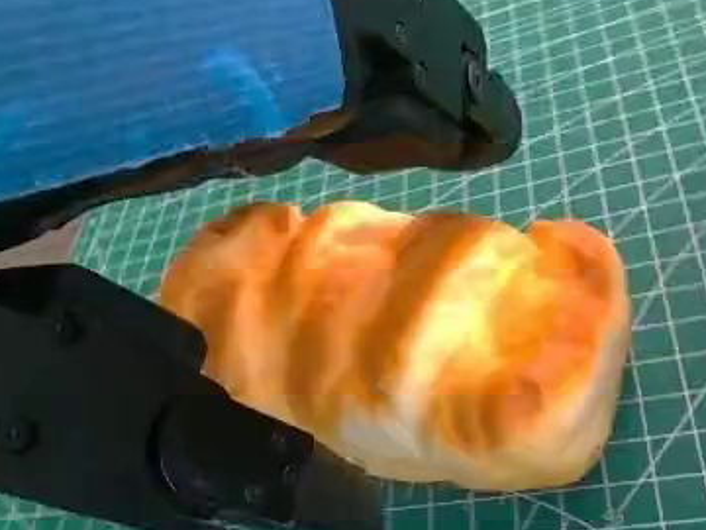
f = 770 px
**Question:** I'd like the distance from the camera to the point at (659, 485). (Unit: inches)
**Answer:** 6.0 in.

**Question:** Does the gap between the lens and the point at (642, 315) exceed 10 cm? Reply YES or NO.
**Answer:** YES

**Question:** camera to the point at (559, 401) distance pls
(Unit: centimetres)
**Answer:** 13.4 cm from the camera.

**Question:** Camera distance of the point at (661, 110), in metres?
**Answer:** Looks like 0.223 m.

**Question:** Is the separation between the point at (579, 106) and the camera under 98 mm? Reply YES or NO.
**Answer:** NO

